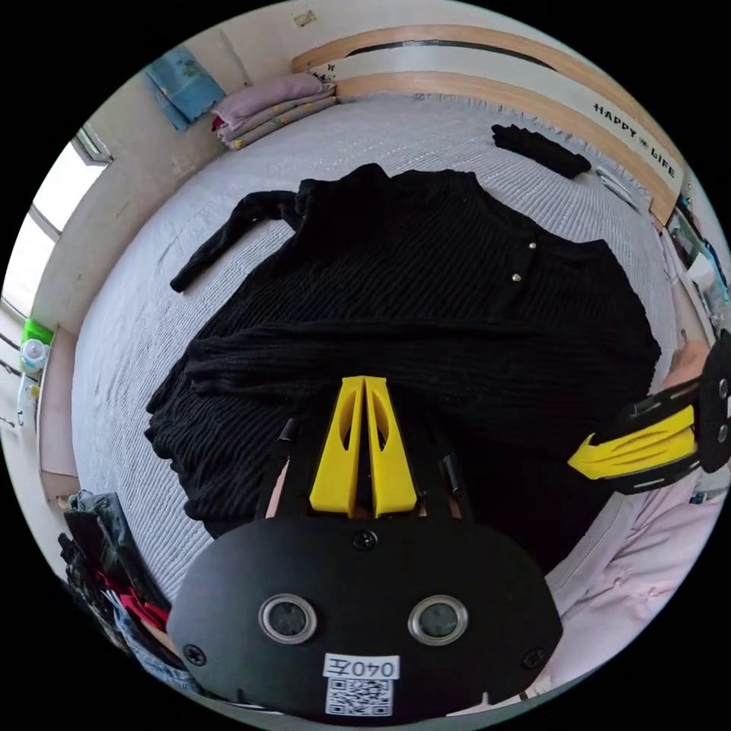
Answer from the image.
Depth check: which is nearer the camera, point (259, 466) or point (327, 477)?
Answer: That would be point (327, 477).
Give the depth of point (387, 202) relative to the camera. (in cm)
Answer: Depth: 20.6 centimetres.
is point (324, 324) closer than 8 centimetres to the camera
Answer: No.
Guess how far point (496, 317) is from the lens. (in cm)
Answer: About 14.2 centimetres from the camera.
